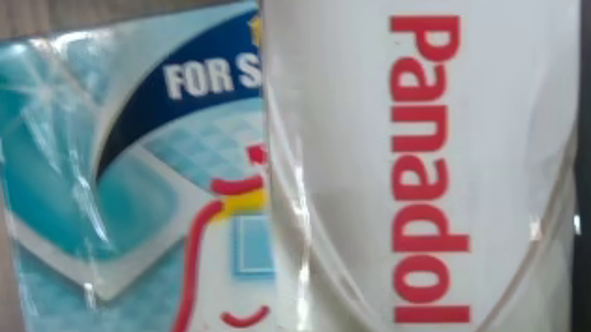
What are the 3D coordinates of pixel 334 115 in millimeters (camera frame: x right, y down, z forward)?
(7, -8, 99)

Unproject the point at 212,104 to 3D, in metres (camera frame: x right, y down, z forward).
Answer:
(-0.016, -0.012, 0.132)

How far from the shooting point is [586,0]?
14.4 centimetres

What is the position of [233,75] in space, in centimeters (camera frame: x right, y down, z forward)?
(-1.2, -1.8, 13.2)

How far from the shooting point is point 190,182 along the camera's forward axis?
0.13 metres

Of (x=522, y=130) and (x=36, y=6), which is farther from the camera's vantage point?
(x=36, y=6)

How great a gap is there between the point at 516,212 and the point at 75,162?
3.54 inches

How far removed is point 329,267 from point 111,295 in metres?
0.06

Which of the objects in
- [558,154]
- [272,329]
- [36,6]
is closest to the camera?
[558,154]

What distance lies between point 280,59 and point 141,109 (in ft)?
0.14

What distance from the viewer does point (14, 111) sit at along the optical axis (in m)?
0.14

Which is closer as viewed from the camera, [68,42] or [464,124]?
[464,124]

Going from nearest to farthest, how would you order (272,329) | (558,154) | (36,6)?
(558,154) < (272,329) < (36,6)

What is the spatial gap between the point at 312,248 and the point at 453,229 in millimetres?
23

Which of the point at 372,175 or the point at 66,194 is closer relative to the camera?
the point at 372,175

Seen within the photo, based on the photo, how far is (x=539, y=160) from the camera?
94mm

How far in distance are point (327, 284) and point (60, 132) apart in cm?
6.9

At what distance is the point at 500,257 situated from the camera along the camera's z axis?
0.09m

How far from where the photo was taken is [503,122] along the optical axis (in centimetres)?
9.5

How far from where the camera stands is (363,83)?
3.85 inches

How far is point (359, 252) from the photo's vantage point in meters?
0.10

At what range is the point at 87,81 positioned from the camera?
135 mm
